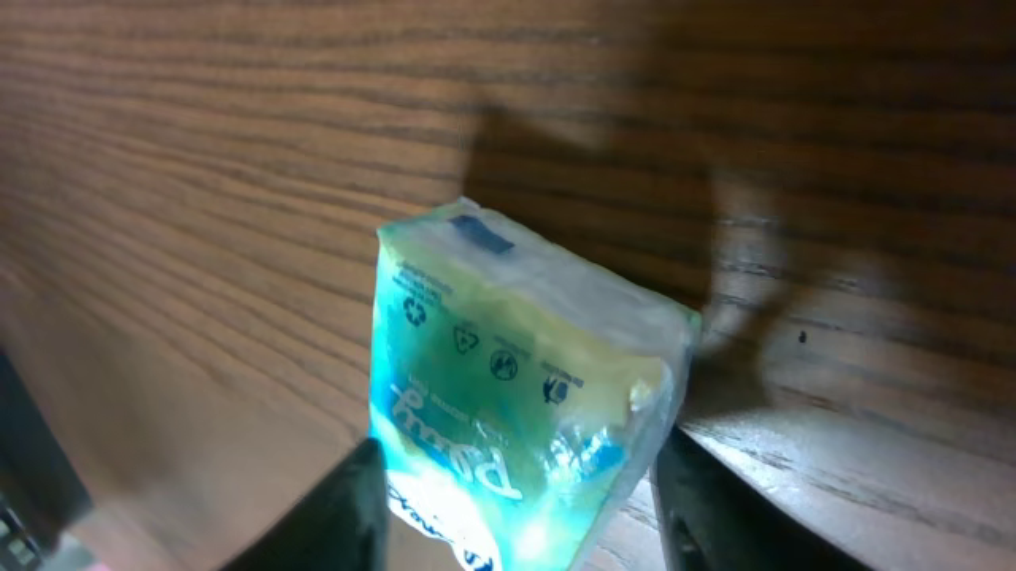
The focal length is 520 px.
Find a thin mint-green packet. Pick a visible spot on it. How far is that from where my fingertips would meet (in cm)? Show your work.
Where the fingertips would meet: pixel (502, 472), depth ≈ 9.5 cm
Thin mint-green packet: pixel (531, 354), depth ≈ 7.7 cm
Forward = object depth - fingertip depth = 7.7 - 9.5 = -1.8 cm
Right of the fingertips ≈ 0.4 cm
Down from the fingertips ≈ -2.4 cm
Distance = sqrt(forward^2 + right^2 + down^2) = sqrt((-1.8)^2 + 0.4^2 + (-2.4)^2) = 3.0 cm
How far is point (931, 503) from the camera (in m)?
0.085
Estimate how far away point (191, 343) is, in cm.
20.8
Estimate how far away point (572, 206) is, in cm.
9.6
